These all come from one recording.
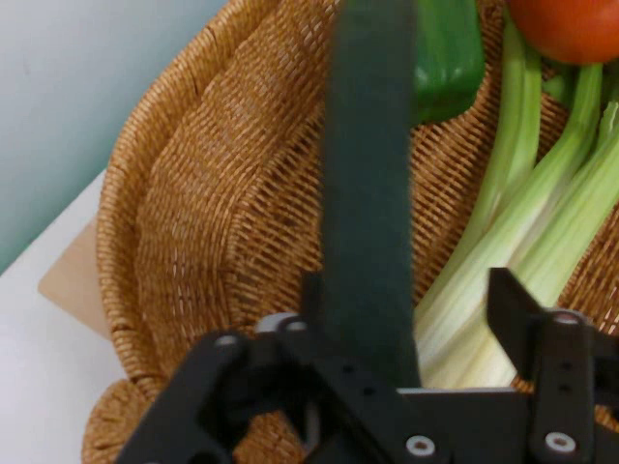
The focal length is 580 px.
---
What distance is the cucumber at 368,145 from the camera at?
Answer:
18.6 cm
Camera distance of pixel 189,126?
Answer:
29.6 cm
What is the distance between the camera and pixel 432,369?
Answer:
24.2 cm
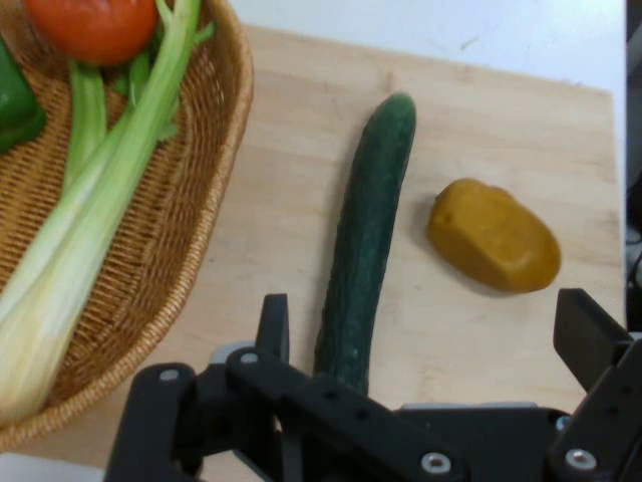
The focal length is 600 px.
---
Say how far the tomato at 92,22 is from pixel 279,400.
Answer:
36.0 cm
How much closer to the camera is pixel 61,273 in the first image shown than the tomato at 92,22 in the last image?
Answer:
8.4 cm
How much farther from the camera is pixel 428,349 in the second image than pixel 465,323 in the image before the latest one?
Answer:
15.1 cm
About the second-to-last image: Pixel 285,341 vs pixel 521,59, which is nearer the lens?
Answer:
pixel 285,341
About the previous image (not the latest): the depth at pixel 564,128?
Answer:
34.8 cm
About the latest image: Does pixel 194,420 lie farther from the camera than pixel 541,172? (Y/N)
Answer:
N
